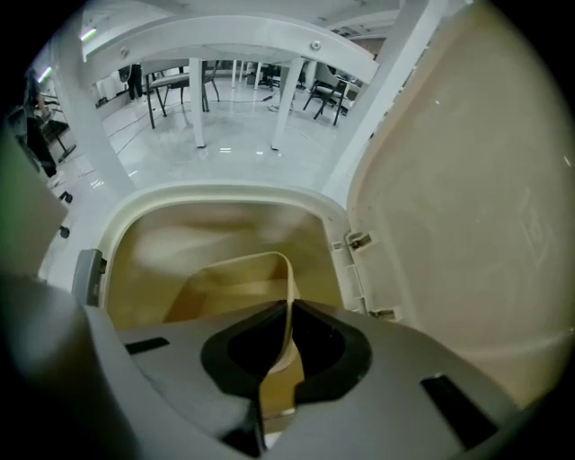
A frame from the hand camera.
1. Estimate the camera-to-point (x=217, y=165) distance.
0.686 m.
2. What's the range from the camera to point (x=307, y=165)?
0.882 m from the camera.
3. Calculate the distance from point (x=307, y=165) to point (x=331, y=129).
About 1.157 m apart.
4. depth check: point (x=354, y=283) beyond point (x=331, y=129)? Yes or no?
No
